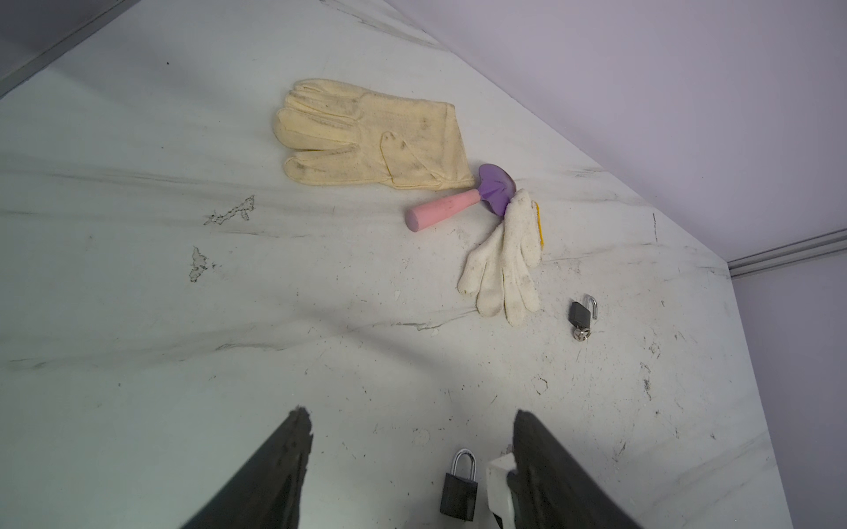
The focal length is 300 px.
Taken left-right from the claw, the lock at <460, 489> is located 0.042 m right.
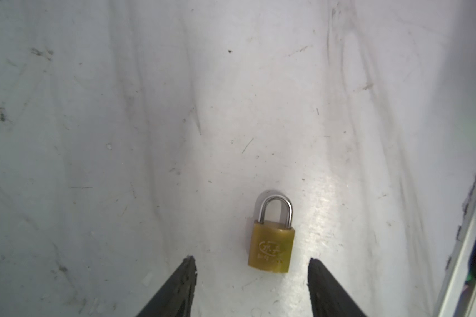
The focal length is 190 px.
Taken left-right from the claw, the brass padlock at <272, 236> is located 0.012 m right.
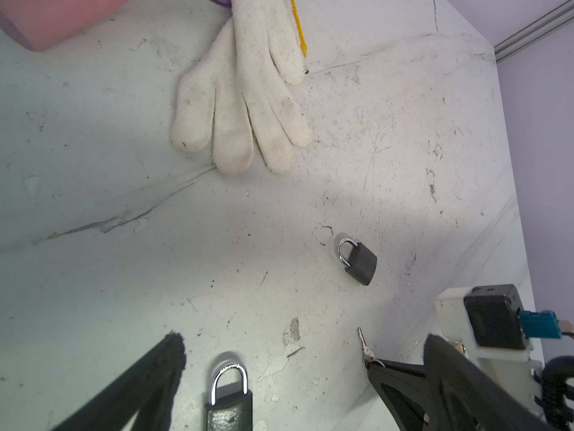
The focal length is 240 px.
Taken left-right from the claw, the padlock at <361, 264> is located 0.058 m right.
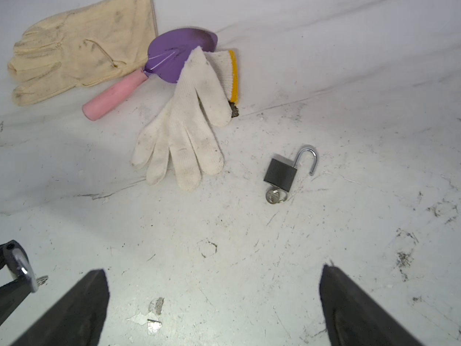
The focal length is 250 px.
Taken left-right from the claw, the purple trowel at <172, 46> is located 0.048 m left.
